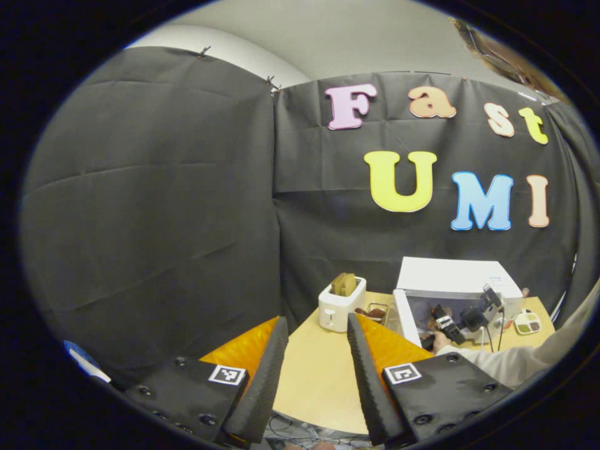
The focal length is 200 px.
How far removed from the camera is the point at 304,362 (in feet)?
1.717

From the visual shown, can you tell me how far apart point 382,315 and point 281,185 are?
2.921ft

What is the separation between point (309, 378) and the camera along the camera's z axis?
44.6 cm

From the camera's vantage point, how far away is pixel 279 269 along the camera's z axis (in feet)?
3.829

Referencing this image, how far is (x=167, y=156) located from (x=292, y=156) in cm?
68.1

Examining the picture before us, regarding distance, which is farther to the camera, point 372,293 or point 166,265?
point 372,293

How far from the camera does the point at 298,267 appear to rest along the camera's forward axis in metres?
1.135

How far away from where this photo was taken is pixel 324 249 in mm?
1059

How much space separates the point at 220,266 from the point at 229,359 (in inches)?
31.99

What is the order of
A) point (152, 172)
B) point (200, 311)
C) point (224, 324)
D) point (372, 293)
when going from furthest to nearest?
point (372, 293) > point (224, 324) > point (200, 311) > point (152, 172)

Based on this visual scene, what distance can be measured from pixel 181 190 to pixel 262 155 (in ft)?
1.731

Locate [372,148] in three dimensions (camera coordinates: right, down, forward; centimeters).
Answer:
(35.7, -44.2, 89.4)

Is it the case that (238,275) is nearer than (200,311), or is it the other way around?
(200,311)

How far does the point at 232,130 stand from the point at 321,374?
3.938ft

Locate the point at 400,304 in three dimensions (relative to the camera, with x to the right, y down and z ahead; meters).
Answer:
(0.275, 0.249, 0.461)

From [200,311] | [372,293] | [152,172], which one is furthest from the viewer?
[372,293]

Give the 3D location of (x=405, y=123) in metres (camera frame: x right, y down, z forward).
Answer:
(0.530, -0.604, 0.802)

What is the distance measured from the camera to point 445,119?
0.694 metres

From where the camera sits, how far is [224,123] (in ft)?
2.623

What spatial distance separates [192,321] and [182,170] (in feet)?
2.272

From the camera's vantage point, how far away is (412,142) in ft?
2.655

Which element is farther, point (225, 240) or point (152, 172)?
point (225, 240)

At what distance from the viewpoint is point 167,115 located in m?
0.544
